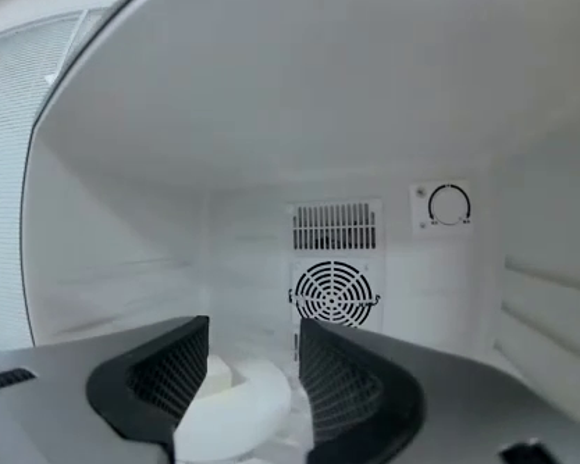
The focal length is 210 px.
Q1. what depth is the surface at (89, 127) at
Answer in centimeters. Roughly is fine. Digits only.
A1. 9

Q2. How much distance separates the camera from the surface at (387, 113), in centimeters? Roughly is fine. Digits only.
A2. 12

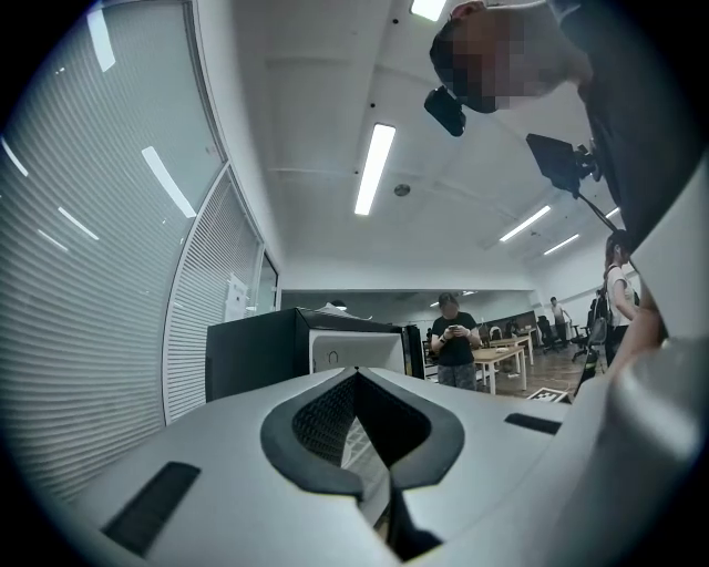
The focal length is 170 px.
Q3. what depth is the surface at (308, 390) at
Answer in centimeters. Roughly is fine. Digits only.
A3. 8

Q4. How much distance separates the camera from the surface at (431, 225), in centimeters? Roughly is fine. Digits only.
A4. 351

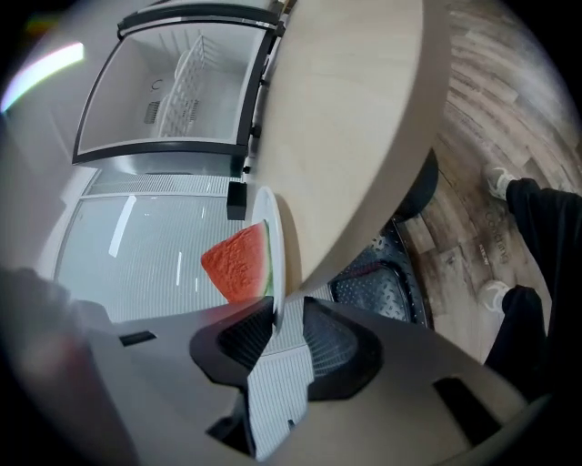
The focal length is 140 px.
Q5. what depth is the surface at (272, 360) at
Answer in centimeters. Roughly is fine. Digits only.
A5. 59

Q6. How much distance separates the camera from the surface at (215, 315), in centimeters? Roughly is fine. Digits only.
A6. 7

